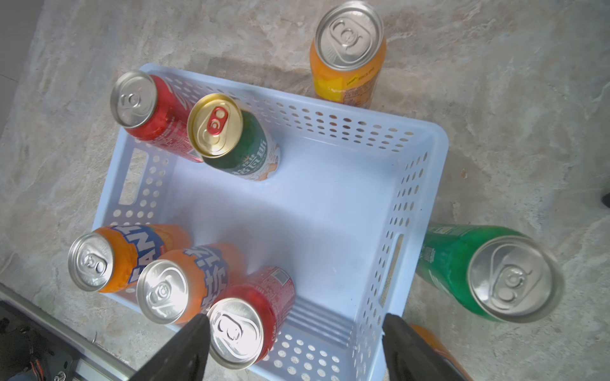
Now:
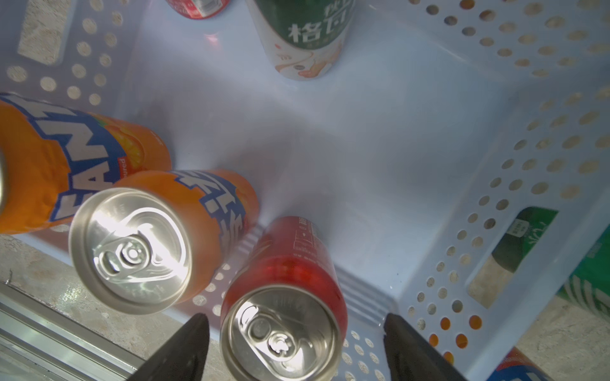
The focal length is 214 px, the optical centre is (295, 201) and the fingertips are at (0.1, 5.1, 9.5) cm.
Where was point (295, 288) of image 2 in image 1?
[238, 298]
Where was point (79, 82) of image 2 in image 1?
[143, 208]
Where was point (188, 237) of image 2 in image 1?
[187, 280]
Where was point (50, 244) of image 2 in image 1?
[125, 299]
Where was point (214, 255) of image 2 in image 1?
[201, 289]
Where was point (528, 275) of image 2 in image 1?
[395, 275]
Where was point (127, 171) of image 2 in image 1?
[164, 251]
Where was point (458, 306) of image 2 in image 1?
[375, 312]
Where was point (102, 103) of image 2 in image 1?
[153, 216]
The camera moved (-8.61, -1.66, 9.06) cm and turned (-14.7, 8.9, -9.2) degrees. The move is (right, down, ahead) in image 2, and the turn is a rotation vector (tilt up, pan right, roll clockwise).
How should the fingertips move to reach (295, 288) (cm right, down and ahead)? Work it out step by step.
Same point in image 1: (238, 298)
Lens distortion: small
Corrected for the turn = (238, 298) rotated by (14.7, -8.9, 9.2) degrees = (196, 229)
Shift in x = 196 - 295 = -99 px
Pixels from centre = 196 - 295 = -99 px
Depth = (focal length * move right - pixels from centre * move ahead) / shift = (214 * (-8.61) - (-99) * 9.06) / (-99) = (-1842.54 - (-896.94)) / (-99) = -945.6 / (-99) = 9.6 cm
Right of the camera: about 0.0 cm
Down from the camera: about 3.6 cm
From the fingertips = (right, down, depth) - fingertips = (0.0, 3.6, 9.6) - (0.1, 5.1, 9.5) = (-0.1, -1.5, 0.1) cm
Between the fingers? maybe
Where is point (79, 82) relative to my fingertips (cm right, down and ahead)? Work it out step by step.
Same point in image 1: (143, 208)
Lens distortion: small, but non-square pixels can throw off triangulation
Estimated depth: about 15.9 cm
Right of the camera: about -16.0 cm
Down from the camera: about -8.3 cm
From the fingertips = (right, down, depth) - fingertips = (-16.0, -8.3, 15.9) - (0.1, 5.1, 9.5) = (-16.1, -13.4, 6.4) cm
Between the fingers? no
